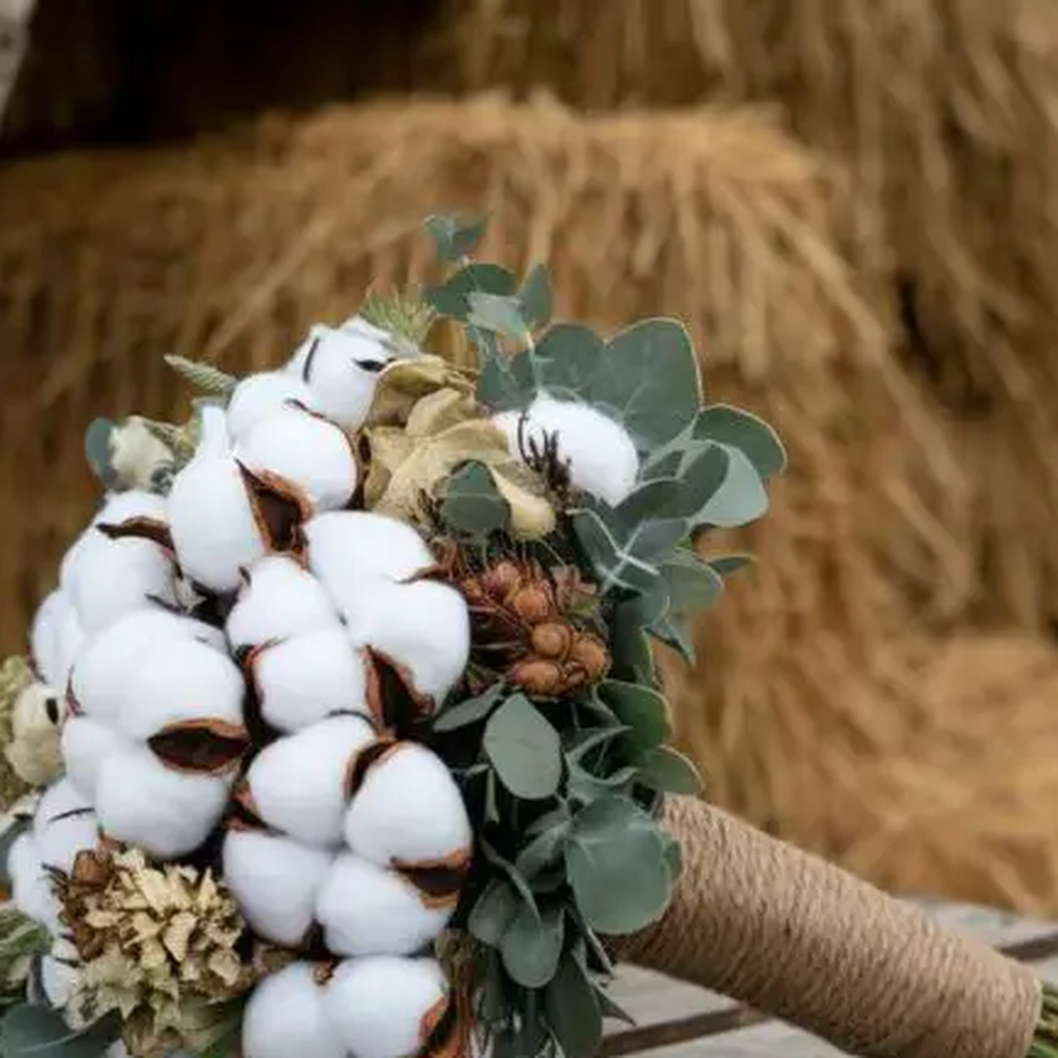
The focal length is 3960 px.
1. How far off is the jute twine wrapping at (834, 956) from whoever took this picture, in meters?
Depth: 1.36 m.
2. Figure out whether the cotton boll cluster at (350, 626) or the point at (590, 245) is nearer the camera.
The cotton boll cluster at (350, 626) is nearer.
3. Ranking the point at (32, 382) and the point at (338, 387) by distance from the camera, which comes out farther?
The point at (32, 382) is the farther one.
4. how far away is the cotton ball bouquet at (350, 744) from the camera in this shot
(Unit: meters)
Looks like 1.20 m.
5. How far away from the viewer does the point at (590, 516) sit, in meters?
1.24 m or so.
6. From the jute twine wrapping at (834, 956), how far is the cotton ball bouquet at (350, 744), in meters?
I'd say 0.24 m.
